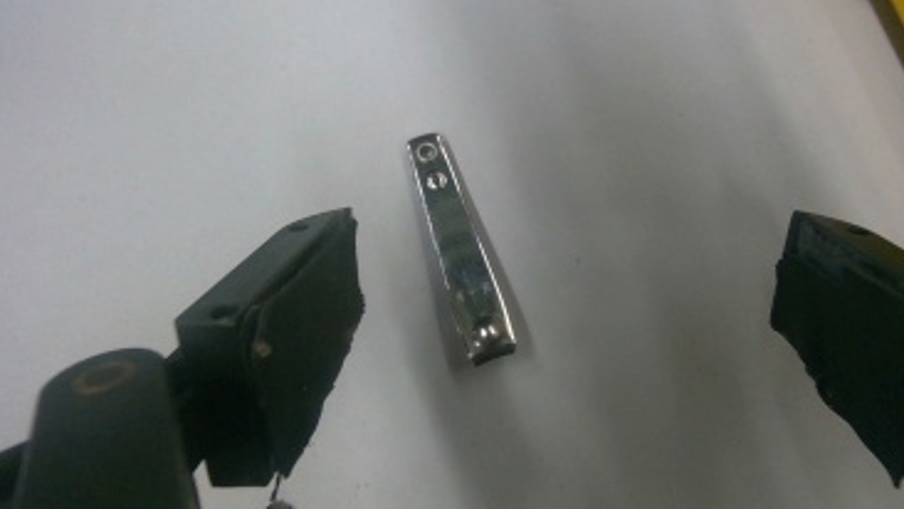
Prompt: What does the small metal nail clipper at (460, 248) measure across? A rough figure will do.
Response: 1 cm

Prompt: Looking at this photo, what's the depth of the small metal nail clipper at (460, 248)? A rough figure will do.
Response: 13 cm

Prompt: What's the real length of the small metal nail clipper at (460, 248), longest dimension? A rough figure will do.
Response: 6 cm

